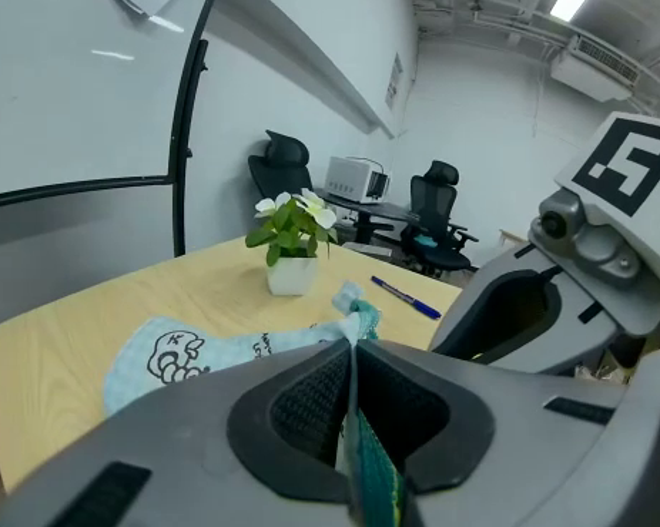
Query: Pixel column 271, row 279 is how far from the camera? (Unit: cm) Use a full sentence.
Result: Pixel column 271, row 279 is at a depth of 28.8 centimetres.
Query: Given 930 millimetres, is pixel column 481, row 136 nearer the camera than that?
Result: No
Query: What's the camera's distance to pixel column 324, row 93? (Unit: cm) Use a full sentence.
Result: The distance from the camera to pixel column 324, row 93 is 113.9 centimetres.
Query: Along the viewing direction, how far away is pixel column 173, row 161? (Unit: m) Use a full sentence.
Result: The z-distance from the camera to pixel column 173, row 161 is 0.393 metres.
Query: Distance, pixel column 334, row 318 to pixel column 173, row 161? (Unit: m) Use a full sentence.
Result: The actual distance between pixel column 334, row 318 and pixel column 173, row 161 is close to 0.474 metres.
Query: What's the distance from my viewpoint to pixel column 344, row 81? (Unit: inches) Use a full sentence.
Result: Along the camera's viewing axis, pixel column 344, row 81 is 42.5 inches out.
